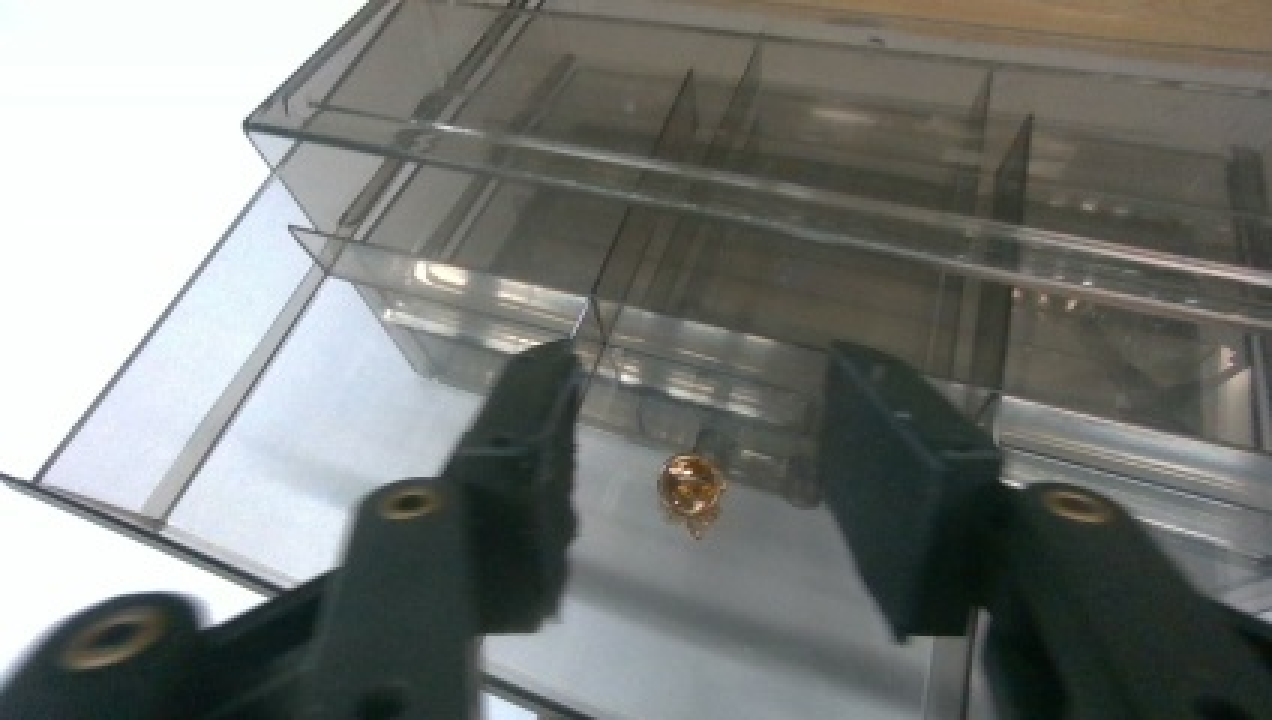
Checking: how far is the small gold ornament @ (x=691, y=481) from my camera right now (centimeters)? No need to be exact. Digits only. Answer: 11
